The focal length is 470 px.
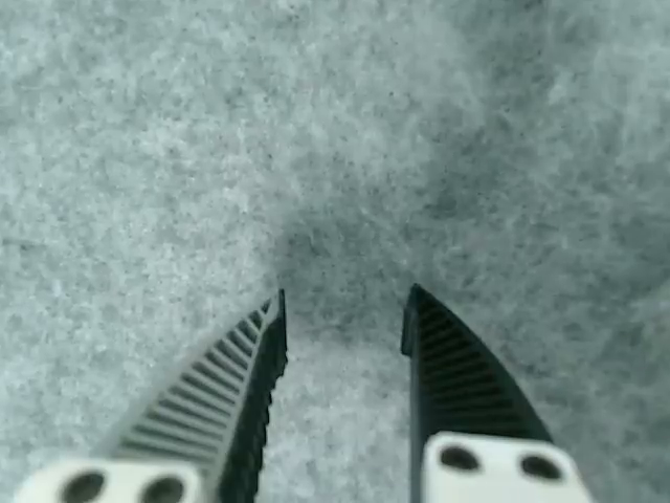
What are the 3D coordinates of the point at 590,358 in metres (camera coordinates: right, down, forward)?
(0.065, 0.027, 0.121)

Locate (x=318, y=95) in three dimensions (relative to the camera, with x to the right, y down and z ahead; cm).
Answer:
(-0.4, -3.8, 11.6)

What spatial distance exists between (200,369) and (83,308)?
0.06 metres

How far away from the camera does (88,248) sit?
0.427 ft

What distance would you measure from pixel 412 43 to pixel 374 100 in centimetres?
1.5

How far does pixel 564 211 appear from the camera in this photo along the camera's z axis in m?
0.12

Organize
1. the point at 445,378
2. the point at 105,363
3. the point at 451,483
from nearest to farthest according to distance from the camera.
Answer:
the point at 451,483
the point at 445,378
the point at 105,363

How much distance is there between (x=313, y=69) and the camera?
0.12 meters

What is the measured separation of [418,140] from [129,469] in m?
0.09

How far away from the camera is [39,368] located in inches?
5.46

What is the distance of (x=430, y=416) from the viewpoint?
0.09 meters

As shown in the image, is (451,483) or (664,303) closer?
(451,483)

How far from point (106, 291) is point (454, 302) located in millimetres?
95

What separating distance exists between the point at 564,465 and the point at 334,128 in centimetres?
8.5

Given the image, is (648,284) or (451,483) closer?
(451,483)

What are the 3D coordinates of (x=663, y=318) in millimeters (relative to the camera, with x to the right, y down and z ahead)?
(81, 16, 117)

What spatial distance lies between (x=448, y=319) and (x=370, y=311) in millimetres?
23

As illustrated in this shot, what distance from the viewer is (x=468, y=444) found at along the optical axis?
0.07 meters

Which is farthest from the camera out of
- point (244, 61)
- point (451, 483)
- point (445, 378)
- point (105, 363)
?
point (105, 363)

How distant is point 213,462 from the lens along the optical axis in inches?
2.92

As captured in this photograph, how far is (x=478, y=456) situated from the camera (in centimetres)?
7.2

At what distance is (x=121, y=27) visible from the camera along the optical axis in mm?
118

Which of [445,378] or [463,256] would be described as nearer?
[445,378]
